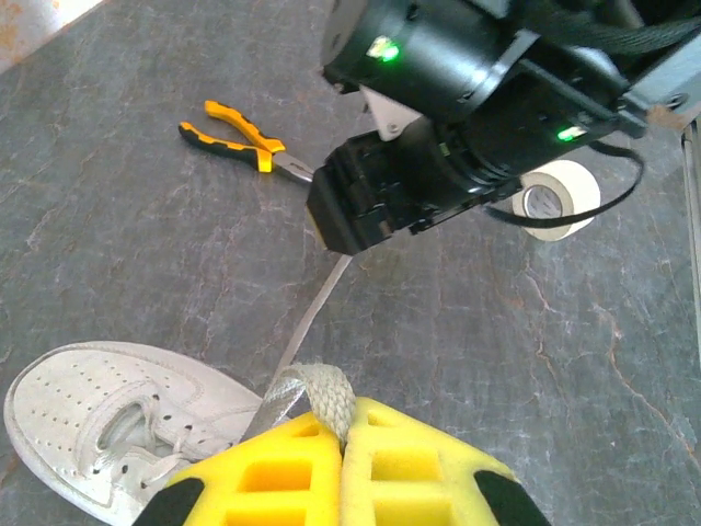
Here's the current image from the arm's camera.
Operator: Which is closer to where the photo was taken from, the small white perforated low-top sneaker @ (99,406) or point (646,236)?
Robot: The small white perforated low-top sneaker @ (99,406).
Operator: Does point (555,91) appear deeper in the image than point (239,364)? True or false?
Robot: False.
Operator: What's the z-distance of point (607,181) from the camera?
Robot: 0.479m.
